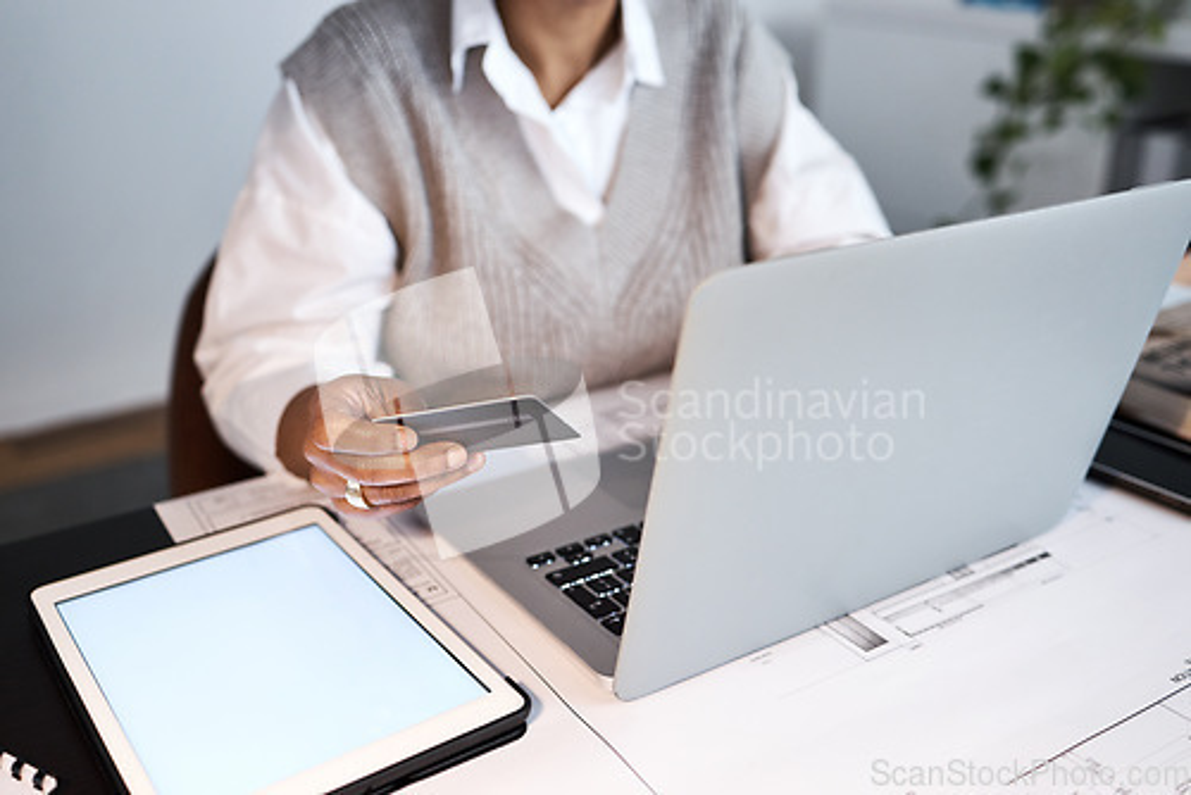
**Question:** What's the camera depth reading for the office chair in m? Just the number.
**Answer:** 1.89

